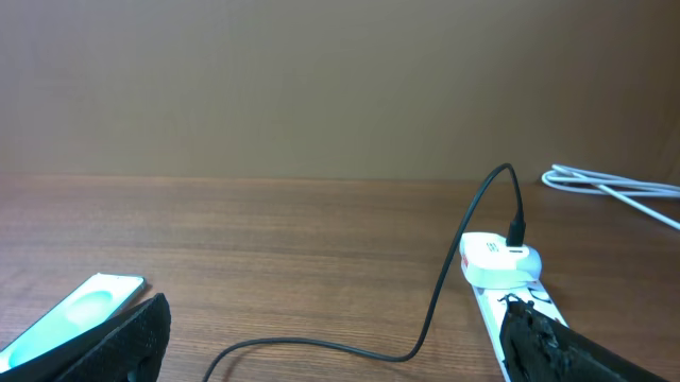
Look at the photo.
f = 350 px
1. Is the gripper more to the left than the phone at (x=104, y=293) is? Reply YES or NO.
NO
2. would 310 mm of forward travel leave the gripper short of the phone at (x=104, y=293)
Reply YES or NO.
NO
